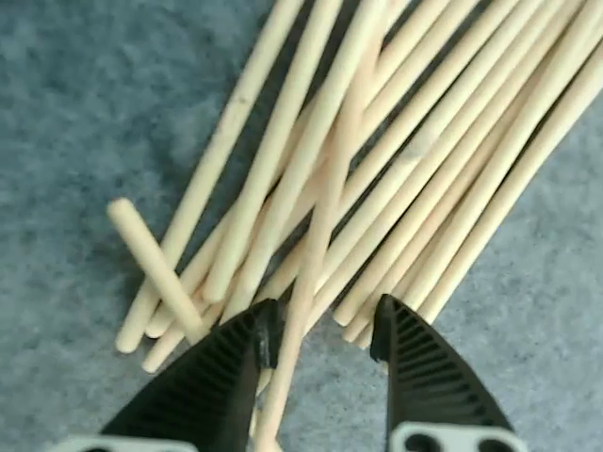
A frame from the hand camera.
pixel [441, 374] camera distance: 0.091 metres
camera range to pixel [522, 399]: 0.161 metres
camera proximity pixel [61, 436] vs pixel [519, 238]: pixel [61, 436]
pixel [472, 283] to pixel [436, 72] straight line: 0.066 metres
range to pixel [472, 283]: 0.136 metres
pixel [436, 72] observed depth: 0.110 metres
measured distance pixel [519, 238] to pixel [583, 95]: 0.045 metres
